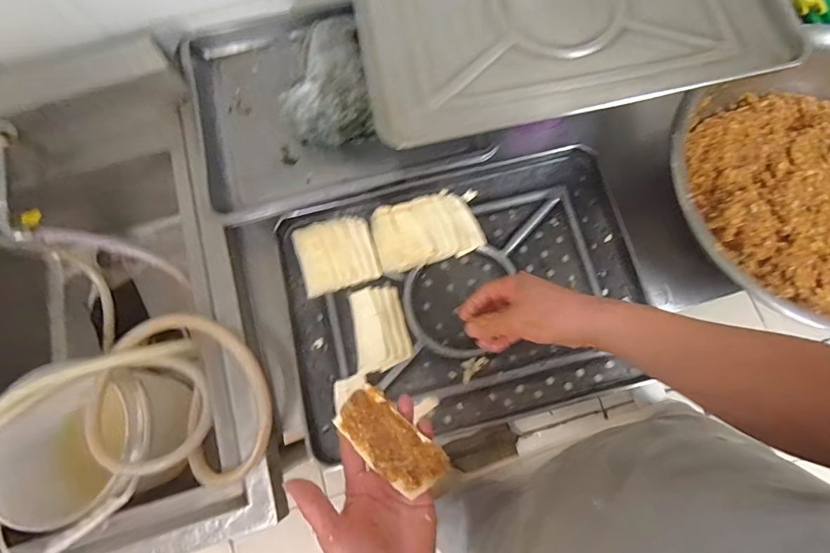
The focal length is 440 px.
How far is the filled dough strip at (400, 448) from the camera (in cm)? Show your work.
Opposite edges: (343, 400), (435, 486)
Physical size: about 13.2 cm
Size in the image = sqrt((435 - 343)^2 + (486 - 400)^2) = 126 px
Depth = focal length * physical size / size in the image = 440 * 13.2 / 126 = 46.1 cm
